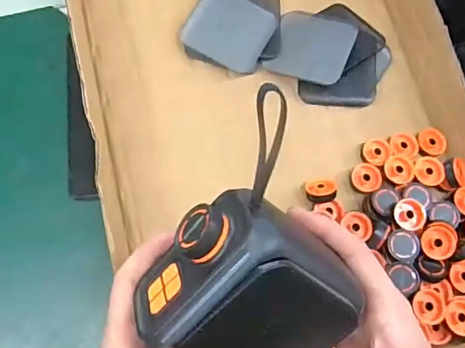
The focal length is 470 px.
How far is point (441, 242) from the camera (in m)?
0.371
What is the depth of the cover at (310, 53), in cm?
43.8
